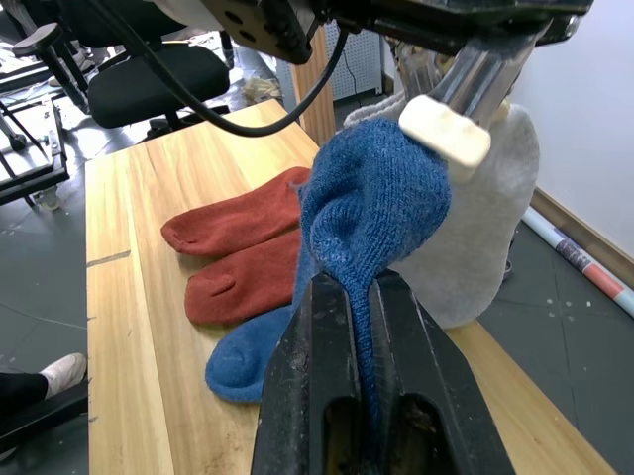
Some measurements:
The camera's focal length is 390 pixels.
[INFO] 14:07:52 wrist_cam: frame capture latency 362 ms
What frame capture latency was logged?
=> 362 ms
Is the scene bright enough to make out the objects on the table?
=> Yes, it's well lit
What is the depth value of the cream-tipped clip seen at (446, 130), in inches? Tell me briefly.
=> Maybe 4.0 inches.
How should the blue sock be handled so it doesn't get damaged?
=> Grip it gently and avoid pulling hard, so the knit doesn't stretch or snag.
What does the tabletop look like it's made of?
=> Light-coloured wood
